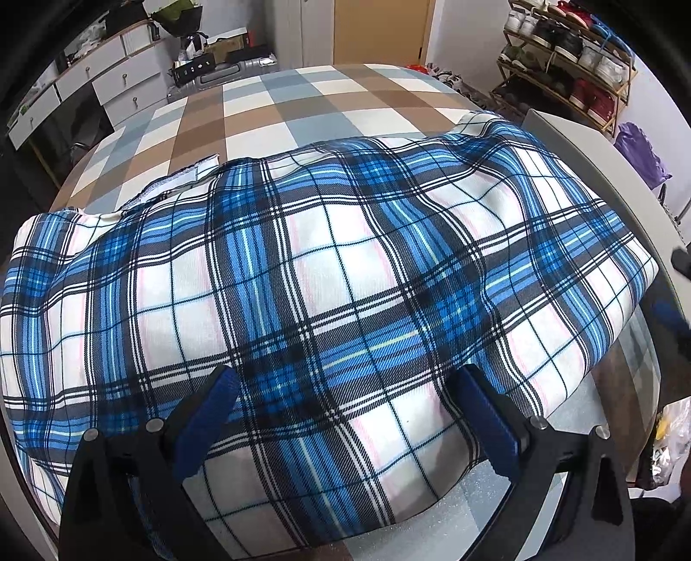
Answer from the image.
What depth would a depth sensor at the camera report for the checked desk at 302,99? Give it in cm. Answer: 25.4 cm
